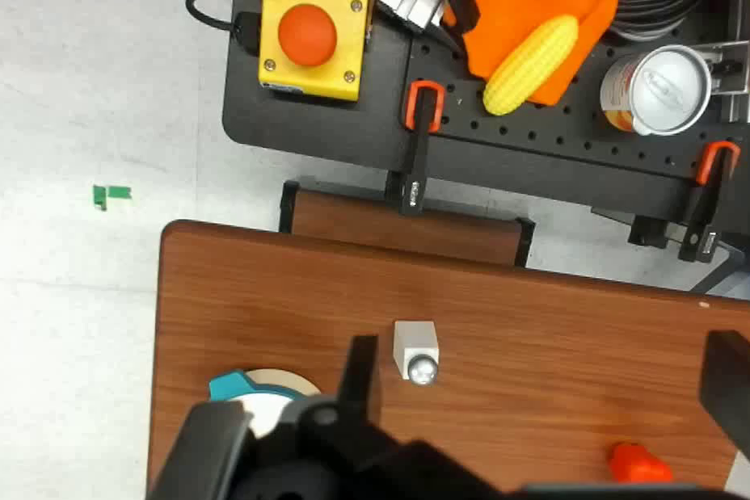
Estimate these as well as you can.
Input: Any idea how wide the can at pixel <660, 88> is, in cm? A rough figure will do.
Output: Just about 8 centimeters.
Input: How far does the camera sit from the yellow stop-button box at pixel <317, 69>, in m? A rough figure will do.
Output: 0.42 meters, roughly.
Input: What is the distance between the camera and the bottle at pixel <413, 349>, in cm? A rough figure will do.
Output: Roughly 50 centimeters from the viewpoint.
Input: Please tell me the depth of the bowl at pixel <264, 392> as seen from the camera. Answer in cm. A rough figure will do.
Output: The bowl at pixel <264, 392> sits about 49 centimeters away.
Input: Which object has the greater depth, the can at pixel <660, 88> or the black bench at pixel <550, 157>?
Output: The black bench, I'd say.
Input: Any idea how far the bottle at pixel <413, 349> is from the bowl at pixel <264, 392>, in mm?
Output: I'd say 129 millimeters.
